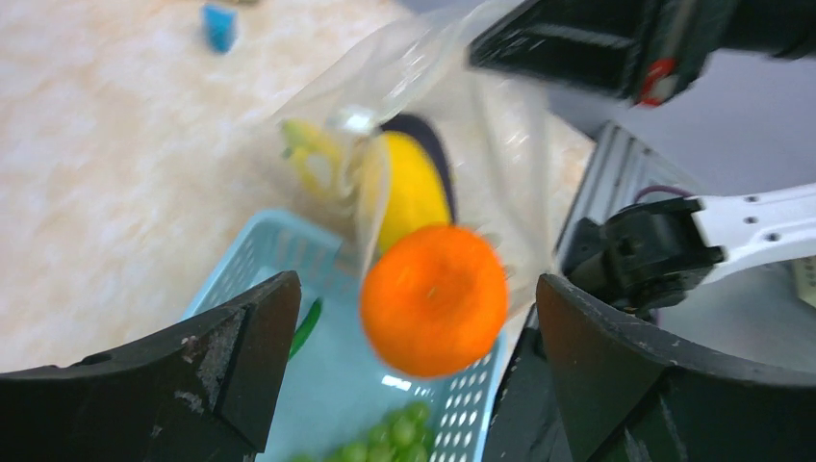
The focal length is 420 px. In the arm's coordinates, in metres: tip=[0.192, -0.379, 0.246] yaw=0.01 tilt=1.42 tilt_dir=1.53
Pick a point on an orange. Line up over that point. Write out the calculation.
Orange: pixel (436, 299)
Going straight down, the gripper lands at: (324, 391)
Error right in the picture ≈ 0.029 m
Error up in the picture ≈ 0.018 m
Picture right, in the arm's axes = (cos(yaw), sin(yaw)) = (cos(0.01), sin(0.01)) = (1.000, 0.010)
Picture up, in the arm's axes = (-sin(yaw), cos(yaw)) = (-0.010, 1.000)
Move = error right * picture right + error up * picture up = 0.029 * (1.000, 0.010) + 0.018 * (-0.010, 1.000) = (0.029, 0.018) m
Target = tip + move = (0.192, -0.379) + (0.029, 0.018) = (0.221, -0.361) m
Length of the move = sqrt(0.029^2 + 0.018^2) = 0.034 m
Lined up to begin with (within 0.02 m)? 0.034 >= 0.02, so no
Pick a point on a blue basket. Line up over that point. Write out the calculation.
Blue basket: pixel (251, 265)
Going straight down, the gripper lands at: (324, 391)
Error right in the picture ≈ -0.072 m
Error up in the picture ≈ 0.084 m
Picture right, in the arm's axes = (cos(yaw), sin(yaw)) = (cos(0.01), sin(0.01)) = (1.000, 0.010)
Picture up, in the arm's axes = (-sin(yaw), cos(yaw)) = (-0.010, 1.000)
Move = error right * picture right + error up * picture up = -0.072 * (1.000, 0.010) + 0.084 * (-0.010, 1.000) = (-0.073, 0.083) m
Target = tip + move = (0.192, -0.379) + (-0.073, 0.083) = (0.119, -0.296) m
Length of the move = sqrt((-0.073)^2 + 0.083^2) = 0.111 m
Lined up to begin with (within 0.02 m)? 0.111 >= 0.02, so no
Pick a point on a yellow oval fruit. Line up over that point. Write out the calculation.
Yellow oval fruit: pixel (409, 188)
Going straight down, the gripper lands at: (324, 391)
Error right in the picture ≈ 0.023 m
Error up in the picture ≈ 0.105 m
Picture right, in the arm's axes = (cos(yaw), sin(yaw)) = (cos(0.01), sin(0.01)) = (1.000, 0.010)
Picture up, in the arm's axes = (-sin(yaw), cos(yaw)) = (-0.010, 1.000)
Move = error right * picture right + error up * picture up = 0.023 * (1.000, 0.010) + 0.105 * (-0.010, 1.000) = (0.022, 0.105) m
Target = tip + move = (0.192, -0.379) + (0.022, 0.105) = (0.214, -0.274) m
Length of the move = sqrt(0.022^2 + 0.105^2) = 0.107 m
Lined up to begin with (within 0.02 m)? 0.107 >= 0.02, so no
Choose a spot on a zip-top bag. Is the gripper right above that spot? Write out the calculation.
Zip-top bag: pixel (499, 135)
Going straight down, the gripper lands at: (324, 391)
Error right in the picture ≈ 0.058 m
Error up in the picture ≈ 0.110 m
Picture right, in the arm's axes = (cos(yaw), sin(yaw)) = (cos(0.01), sin(0.01)) = (1.000, 0.010)
Picture up, in the arm's axes = (-sin(yaw), cos(yaw)) = (-0.010, 1.000)
Move = error right * picture right + error up * picture up = 0.058 * (1.000, 0.010) + 0.110 * (-0.010, 1.000) = (0.057, 0.111) m
Target = tip + move = (0.192, -0.379) + (0.057, 0.111) = (0.249, -0.268) m
Length of the move = sqrt(0.057^2 + 0.111^2) = 0.125 m
Lined up (within 0.02 m)? 0.125 >= 0.02, so no
